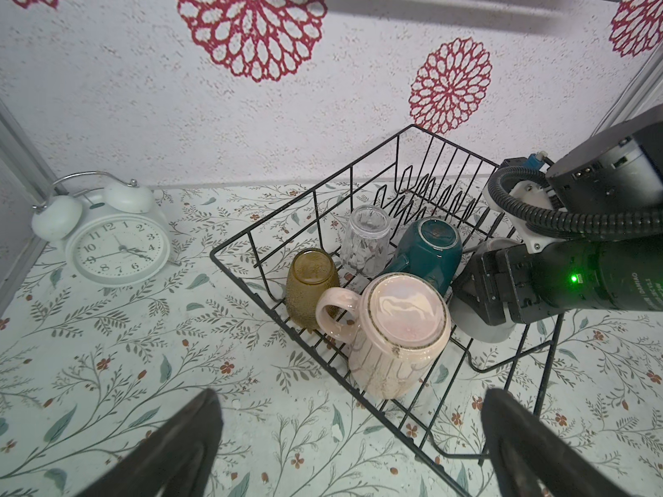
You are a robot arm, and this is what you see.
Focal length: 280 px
A graduated filter darkens the photo progressively toward its bottom edge. Which of the ribbed pink mug at (x=399, y=339) or the dark teal mug at (x=431, y=253) gets darkened more?
[A] the ribbed pink mug
[B] the dark teal mug
Answer:
A
Two claims: the dark teal mug at (x=431, y=253) is to the left of the amber tumbler, or the dark teal mug at (x=431, y=253) is to the right of the amber tumbler, from the camera's view. Which direction appears in the true claim: left or right?
[A] left
[B] right
Answer:
B
In a horizontally flipped copy of this image, which side of the dark teal mug at (x=431, y=253) would the amber tumbler be on, left or right?
[A] left
[B] right
Answer:
B
If the image is covered over from the bottom upward, is the ribbed pink mug at (x=399, y=339) hidden before the dark teal mug at (x=431, y=253)?
[A] no
[B] yes
Answer:
B
